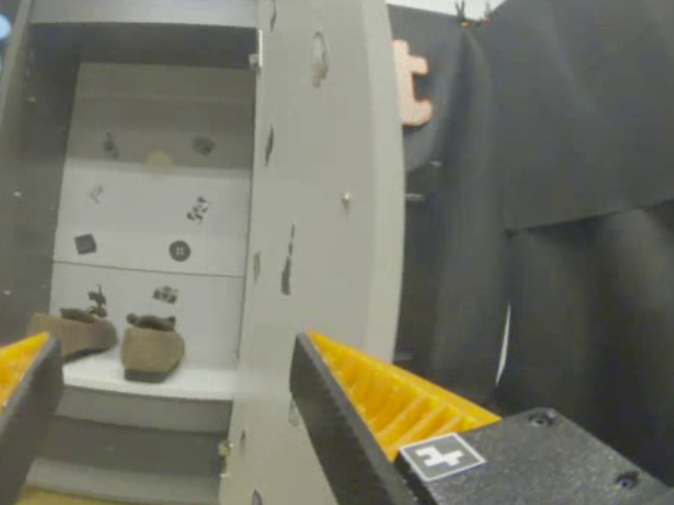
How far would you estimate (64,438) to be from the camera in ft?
2.084

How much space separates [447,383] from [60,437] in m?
0.879

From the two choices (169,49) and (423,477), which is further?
(169,49)

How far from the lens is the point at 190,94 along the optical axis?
81.2cm

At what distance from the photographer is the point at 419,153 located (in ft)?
3.818

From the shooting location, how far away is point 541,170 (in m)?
1.151

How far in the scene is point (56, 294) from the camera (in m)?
0.722

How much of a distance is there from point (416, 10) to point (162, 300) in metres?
1.140

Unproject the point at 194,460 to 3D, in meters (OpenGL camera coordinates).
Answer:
(-0.190, -0.391, -0.663)

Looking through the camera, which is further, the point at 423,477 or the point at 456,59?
the point at 456,59

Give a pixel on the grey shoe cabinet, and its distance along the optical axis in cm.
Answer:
[49, 66], 58.8 cm

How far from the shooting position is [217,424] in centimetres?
77.1

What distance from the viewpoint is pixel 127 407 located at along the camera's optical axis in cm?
72.7

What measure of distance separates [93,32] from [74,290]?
51.5 centimetres

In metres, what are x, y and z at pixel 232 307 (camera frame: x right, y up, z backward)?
(-0.180, -0.114, -0.813)

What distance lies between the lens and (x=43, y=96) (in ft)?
1.900

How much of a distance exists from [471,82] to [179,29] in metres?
0.924

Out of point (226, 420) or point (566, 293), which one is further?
point (566, 293)
